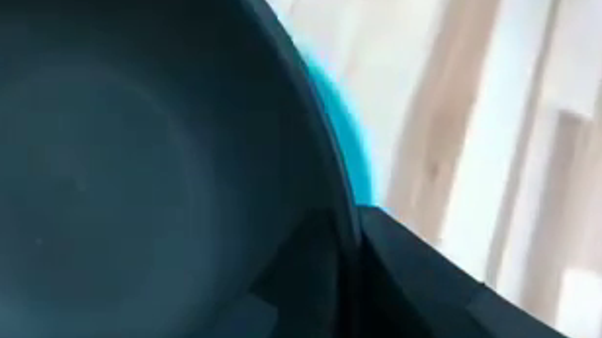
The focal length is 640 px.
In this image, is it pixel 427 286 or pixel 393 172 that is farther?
pixel 393 172

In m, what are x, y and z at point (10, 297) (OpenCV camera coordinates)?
(-0.068, 0.030, 0.147)

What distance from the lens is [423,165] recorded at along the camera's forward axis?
39.7 cm

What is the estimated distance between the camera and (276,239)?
0.427ft

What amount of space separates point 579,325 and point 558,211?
71 mm

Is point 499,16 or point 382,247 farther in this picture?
point 499,16

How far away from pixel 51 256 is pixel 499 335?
0.112m

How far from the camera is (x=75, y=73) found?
13.8 cm

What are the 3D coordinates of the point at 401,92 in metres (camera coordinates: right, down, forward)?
(0.064, -0.049, 0.403)

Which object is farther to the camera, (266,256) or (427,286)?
(266,256)

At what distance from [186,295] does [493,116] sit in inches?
12.62

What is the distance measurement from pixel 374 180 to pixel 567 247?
0.137 meters

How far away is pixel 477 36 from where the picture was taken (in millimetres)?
429

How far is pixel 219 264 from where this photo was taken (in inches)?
5.55

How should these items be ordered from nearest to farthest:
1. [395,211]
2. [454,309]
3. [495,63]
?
[454,309], [395,211], [495,63]

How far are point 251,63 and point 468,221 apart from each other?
302 mm

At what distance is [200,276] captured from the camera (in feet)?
0.468

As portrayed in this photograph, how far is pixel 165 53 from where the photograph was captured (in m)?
0.131

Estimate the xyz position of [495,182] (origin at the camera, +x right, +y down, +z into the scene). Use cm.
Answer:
(12.4, 0.8, 40.8)

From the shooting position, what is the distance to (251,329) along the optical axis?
0.066m

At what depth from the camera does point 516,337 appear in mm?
65

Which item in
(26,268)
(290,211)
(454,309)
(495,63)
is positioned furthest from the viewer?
(495,63)

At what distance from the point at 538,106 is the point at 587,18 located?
88mm
